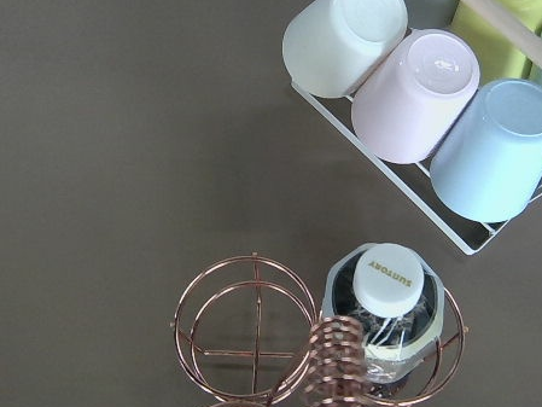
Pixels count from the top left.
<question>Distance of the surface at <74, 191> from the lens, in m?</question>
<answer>0.499 m.</answer>
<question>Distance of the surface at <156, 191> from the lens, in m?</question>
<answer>0.499 m.</answer>
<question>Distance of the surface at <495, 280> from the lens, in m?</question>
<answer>0.478 m.</answer>
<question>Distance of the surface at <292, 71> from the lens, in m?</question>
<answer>0.444 m.</answer>
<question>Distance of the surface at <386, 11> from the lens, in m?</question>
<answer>0.373 m.</answer>
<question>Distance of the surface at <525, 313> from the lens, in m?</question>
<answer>0.470 m.</answer>
